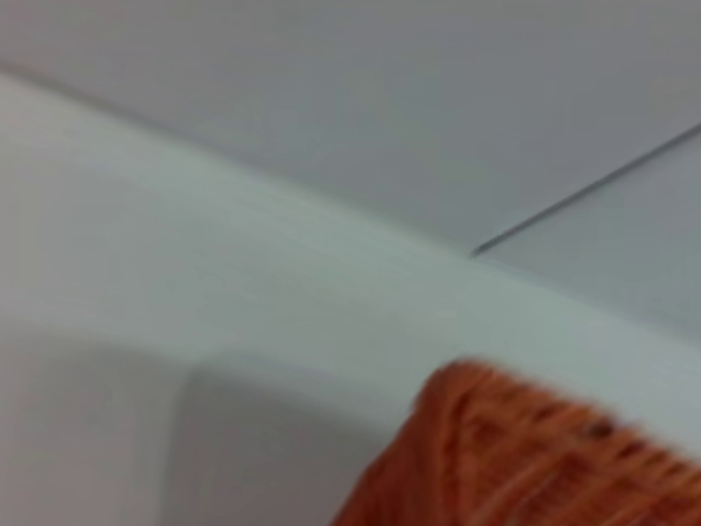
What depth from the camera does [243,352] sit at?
13.14 inches

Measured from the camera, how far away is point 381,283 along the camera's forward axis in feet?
1.329

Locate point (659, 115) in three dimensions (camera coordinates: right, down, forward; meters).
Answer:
(0.115, -0.055, 0.378)

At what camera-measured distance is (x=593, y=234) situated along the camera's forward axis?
451mm

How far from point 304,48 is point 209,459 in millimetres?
132

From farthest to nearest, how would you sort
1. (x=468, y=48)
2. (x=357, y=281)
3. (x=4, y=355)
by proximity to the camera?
1. (x=357, y=281)
2. (x=468, y=48)
3. (x=4, y=355)

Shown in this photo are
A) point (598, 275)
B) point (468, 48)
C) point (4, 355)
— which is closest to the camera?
point (4, 355)

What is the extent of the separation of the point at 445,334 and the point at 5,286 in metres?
0.200

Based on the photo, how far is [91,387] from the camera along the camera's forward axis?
28.5 cm

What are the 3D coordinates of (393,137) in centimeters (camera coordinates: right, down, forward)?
(1.6, -4.6, 36.5)

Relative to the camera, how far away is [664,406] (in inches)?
21.10

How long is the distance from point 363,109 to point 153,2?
0.087 metres

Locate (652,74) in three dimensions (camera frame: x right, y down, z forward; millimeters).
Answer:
(105, -66, 355)

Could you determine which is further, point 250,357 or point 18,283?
point 250,357

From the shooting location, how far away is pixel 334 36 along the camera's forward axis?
1.031ft

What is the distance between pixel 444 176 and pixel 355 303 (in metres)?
0.061

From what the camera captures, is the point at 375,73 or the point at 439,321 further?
the point at 439,321

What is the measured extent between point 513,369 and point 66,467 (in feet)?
0.765

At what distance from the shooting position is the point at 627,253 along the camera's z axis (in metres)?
0.471

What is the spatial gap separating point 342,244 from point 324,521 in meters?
0.116

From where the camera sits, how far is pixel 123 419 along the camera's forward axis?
11.34 inches

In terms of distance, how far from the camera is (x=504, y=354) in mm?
448

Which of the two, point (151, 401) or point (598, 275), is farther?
point (598, 275)
